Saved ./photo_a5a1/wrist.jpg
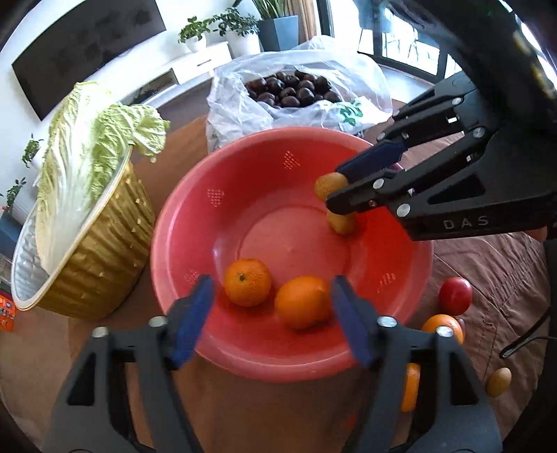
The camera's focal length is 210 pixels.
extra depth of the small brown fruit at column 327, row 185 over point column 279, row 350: 0.047 meters
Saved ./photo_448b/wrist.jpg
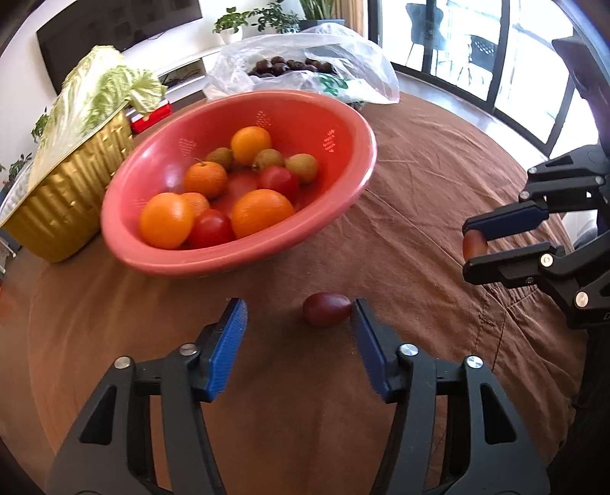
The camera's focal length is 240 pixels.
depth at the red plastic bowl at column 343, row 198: 0.100 meters
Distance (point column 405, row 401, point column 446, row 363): 0.028 meters
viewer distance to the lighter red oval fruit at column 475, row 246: 0.105 meters
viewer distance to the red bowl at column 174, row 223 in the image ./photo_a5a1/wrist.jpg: 0.153 meters
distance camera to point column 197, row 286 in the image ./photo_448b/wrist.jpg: 0.145 meters
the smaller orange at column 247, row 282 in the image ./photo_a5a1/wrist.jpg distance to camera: 0.144 meters
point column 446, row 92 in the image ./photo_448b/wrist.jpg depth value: 1.507 meters
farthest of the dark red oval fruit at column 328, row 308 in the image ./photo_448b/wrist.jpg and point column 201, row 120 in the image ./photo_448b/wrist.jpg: Point column 201, row 120 in the image ./photo_448b/wrist.jpg
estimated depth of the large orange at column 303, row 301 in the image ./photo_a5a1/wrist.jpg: 0.127 meters
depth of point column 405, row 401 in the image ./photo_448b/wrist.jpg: 0.052 meters
